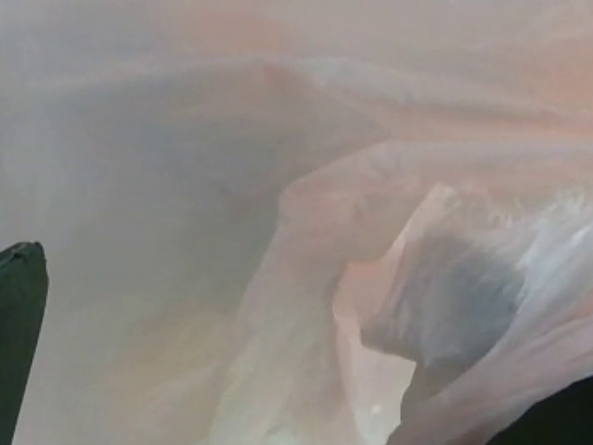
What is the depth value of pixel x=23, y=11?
0.203 m
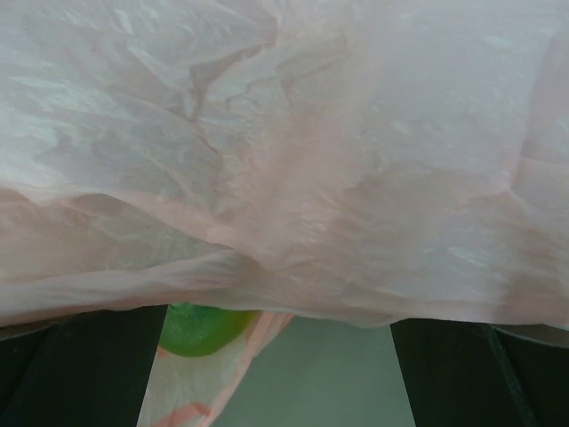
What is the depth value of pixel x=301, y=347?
0.223 m
